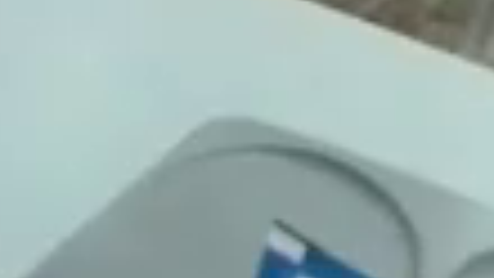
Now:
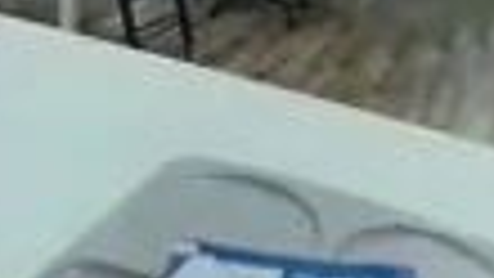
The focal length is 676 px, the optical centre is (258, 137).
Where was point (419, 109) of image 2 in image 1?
[475, 42]
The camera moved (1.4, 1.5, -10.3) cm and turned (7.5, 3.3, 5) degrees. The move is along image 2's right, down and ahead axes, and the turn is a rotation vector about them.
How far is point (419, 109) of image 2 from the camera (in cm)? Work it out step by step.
In image 1: (475, 42)
Lens distortion: too large to triangulate
Depth ≈ 272.3 cm
